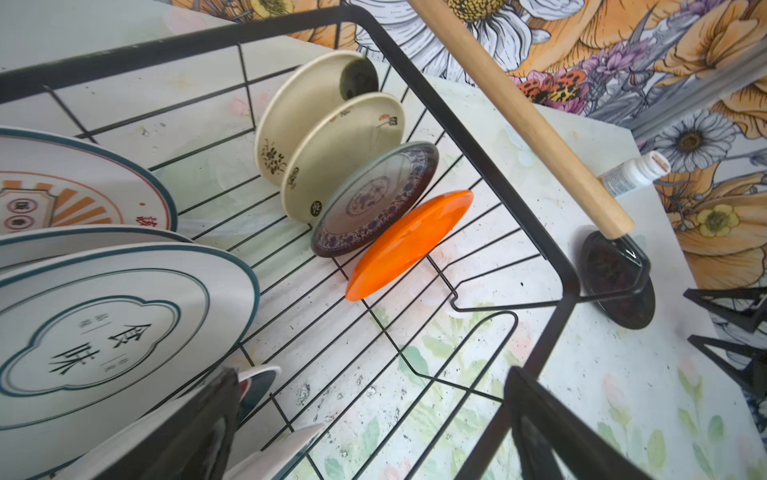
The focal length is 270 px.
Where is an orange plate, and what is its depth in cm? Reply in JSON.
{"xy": [414, 235], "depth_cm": 22.5}
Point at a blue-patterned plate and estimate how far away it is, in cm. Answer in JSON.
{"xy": [384, 187], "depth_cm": 27.6}
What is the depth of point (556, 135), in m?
0.20
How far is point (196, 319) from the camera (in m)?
0.21
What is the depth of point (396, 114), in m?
0.26
